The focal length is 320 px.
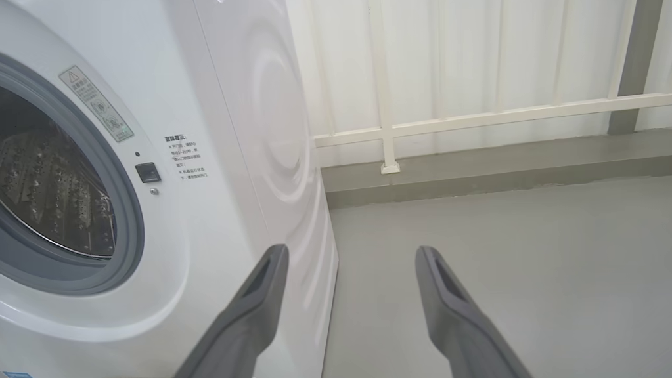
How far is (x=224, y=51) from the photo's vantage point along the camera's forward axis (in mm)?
372

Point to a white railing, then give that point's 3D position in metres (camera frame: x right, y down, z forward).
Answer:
[513,116], at (0.637, -0.260, 1.179)

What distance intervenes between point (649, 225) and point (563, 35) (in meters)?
0.638

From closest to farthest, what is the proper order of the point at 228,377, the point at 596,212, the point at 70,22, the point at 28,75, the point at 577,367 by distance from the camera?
1. the point at 228,377
2. the point at 70,22
3. the point at 28,75
4. the point at 577,367
5. the point at 596,212

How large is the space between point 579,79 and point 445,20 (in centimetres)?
51.3

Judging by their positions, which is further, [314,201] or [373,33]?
[373,33]

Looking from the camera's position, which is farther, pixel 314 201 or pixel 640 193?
pixel 640 193

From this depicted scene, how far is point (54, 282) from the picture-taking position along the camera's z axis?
1.510ft

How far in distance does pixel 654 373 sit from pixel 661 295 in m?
0.218

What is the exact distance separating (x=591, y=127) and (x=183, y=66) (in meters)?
1.537

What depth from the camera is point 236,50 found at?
404 mm

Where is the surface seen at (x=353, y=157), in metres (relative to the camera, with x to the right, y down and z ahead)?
(0.074, -0.130, 1.396)

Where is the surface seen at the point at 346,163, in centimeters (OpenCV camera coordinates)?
(4.4, -10.7, 142.2)

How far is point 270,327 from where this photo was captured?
0.085 m

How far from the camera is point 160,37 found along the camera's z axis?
29.1cm

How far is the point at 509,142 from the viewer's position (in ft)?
4.449

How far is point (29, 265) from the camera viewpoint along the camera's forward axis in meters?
0.473

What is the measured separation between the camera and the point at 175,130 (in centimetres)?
32.3
